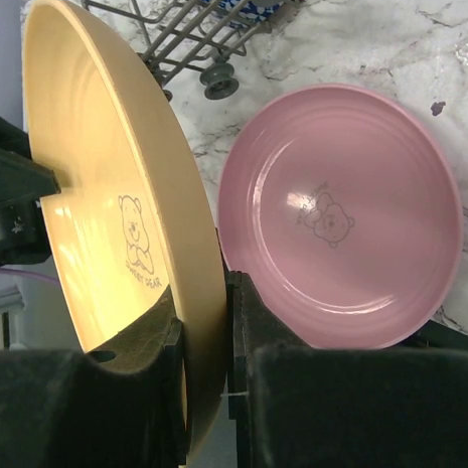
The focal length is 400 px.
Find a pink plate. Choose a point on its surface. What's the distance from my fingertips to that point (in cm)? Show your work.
Where the fingertips would meet: at (218, 281), depth ≈ 14.9 cm
Pink plate: at (341, 215), depth ≈ 30.3 cm
Forward = object depth - fingertip depth = 30.3 - 14.9 = 15.4 cm
Right of the fingertips ≈ 8.9 cm
Down from the fingertips ≈ -3.0 cm
Straight-line distance = √(forward² + right² + down²) = √(15.4² + 8.9² + (-3.0)²) = 18.0 cm
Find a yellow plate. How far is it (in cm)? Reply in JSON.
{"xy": [131, 226], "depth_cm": 19.0}
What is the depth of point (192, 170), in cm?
10.4
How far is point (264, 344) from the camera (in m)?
0.079
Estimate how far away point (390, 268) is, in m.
0.279
